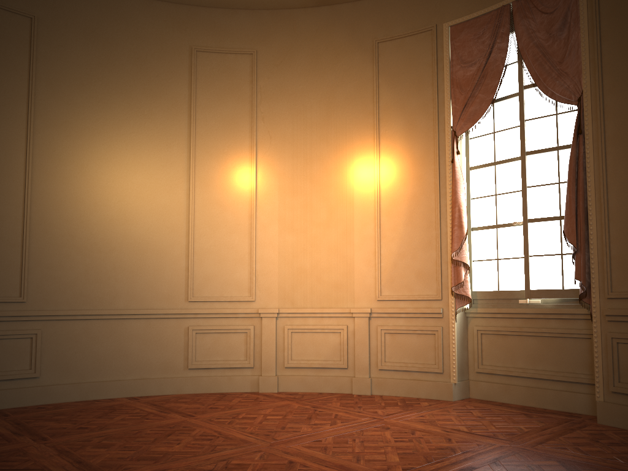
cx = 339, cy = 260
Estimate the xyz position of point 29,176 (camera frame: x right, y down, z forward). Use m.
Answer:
(-2.97, -0.80, 5.20)

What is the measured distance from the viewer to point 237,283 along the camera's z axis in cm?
591

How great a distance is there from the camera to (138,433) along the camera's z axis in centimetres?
399

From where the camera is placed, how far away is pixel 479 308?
5324mm

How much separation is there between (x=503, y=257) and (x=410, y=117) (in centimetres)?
174

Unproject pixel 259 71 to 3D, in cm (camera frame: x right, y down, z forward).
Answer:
(-90, -212, 611)

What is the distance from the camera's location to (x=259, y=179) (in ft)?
19.7

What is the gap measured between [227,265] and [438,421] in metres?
2.84

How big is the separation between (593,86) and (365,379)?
3.39 m

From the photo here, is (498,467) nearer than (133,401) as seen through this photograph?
Yes

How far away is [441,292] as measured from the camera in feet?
17.5

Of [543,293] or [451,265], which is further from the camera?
[451,265]

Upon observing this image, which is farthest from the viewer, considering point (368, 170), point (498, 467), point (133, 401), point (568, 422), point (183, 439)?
point (368, 170)

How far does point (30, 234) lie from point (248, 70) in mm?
2842

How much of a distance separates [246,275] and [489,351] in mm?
2654

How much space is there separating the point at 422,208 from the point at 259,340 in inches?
87.8

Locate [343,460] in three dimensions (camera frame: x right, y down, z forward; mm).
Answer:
(24, 1203, 3276)

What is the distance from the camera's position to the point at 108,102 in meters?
5.68

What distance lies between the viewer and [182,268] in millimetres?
5824

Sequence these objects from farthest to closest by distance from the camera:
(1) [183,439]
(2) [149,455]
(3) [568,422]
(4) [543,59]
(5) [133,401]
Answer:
1. (5) [133,401]
2. (4) [543,59]
3. (3) [568,422]
4. (1) [183,439]
5. (2) [149,455]

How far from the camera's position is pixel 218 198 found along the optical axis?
5957 millimetres

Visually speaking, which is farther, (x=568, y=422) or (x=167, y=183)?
(x=167, y=183)

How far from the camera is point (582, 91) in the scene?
14.7 feet
